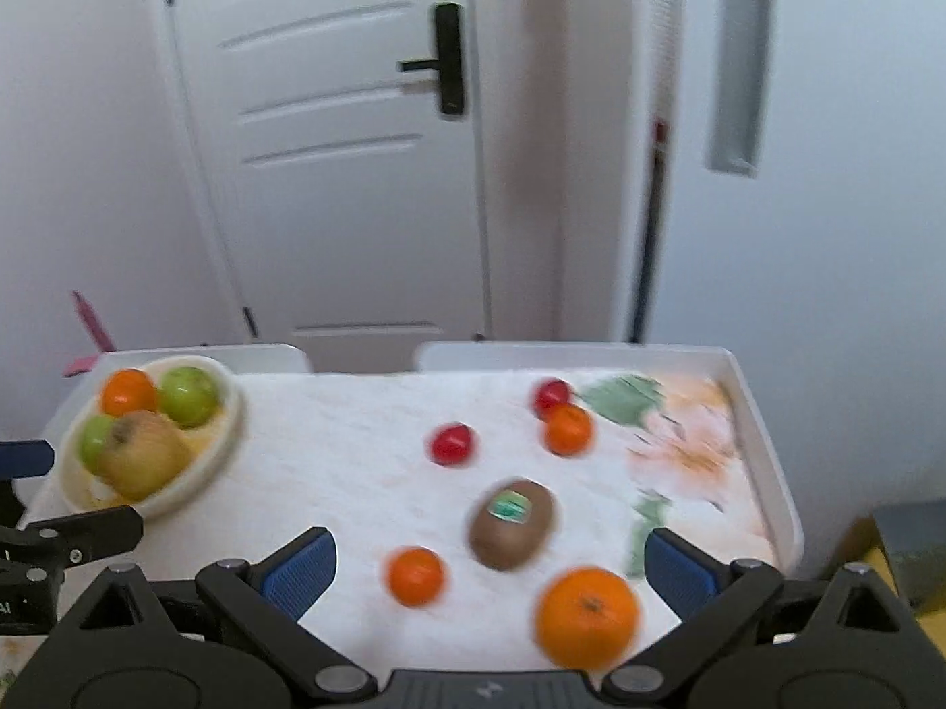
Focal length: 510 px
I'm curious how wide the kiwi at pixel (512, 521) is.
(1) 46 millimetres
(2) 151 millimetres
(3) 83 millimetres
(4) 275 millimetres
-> 1
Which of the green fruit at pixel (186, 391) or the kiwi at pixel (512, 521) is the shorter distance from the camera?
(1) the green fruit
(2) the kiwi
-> 2
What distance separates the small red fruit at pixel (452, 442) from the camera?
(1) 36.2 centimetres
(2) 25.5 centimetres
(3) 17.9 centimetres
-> 1
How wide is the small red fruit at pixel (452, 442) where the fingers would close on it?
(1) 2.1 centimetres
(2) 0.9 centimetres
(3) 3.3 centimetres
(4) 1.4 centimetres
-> 3
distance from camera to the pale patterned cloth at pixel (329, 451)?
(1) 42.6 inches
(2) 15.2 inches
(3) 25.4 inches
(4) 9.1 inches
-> 2
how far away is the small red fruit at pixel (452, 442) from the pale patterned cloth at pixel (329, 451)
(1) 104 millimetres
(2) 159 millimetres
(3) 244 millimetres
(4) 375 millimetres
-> 1
